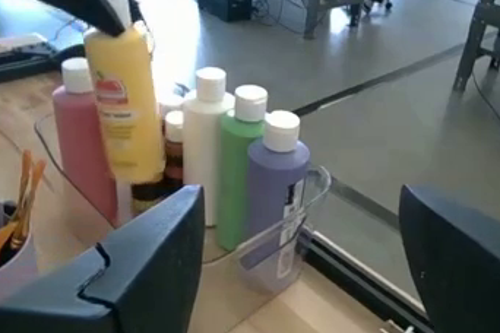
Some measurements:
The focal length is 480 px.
Prompt: The cup at (x=25, y=270) is on the left or the right of the end effector? Tell me briefly.
Response: Left, as far as I can tell.

Prompt: From the wrist camera view, is the red bottle at (x=73, y=97) on the gripper's left side? Return a boolean.
Response: true

Prompt: In the robot's wrist image, does the tool tip move up or down to aim at the cup at (x=25, y=270)? Tell me briefly.
Response: Head down to aim at the cup at (x=25, y=270).

Prompt: how much further forward from the jaw tips to the cup at (x=25, y=270)
A rough figure will do. Tell me briefly.
Response: Approx. 6 in.

Prompt: How much farther forward along the approach axis is the red bottle at (x=73, y=97) than the fingertips? A rough figure will do. Tell me briefly.
Response: Still 12 in.

